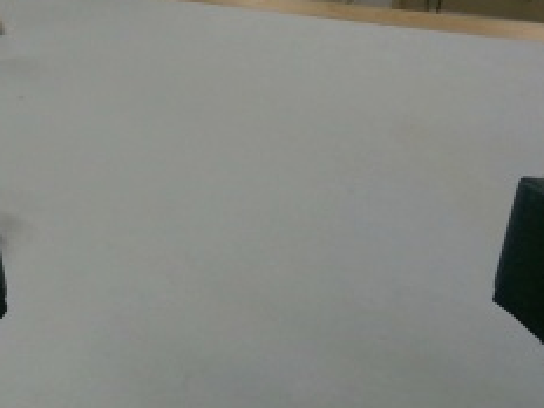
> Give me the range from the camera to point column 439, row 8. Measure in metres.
1.412 m.
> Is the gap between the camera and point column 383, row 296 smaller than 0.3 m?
Yep.
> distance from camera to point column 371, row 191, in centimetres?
24.1 cm.
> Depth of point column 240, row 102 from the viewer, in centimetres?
31.2 cm.
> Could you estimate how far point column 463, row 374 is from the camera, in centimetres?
16.7 cm.
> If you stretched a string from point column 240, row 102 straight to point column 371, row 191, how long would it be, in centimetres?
11.1 cm.
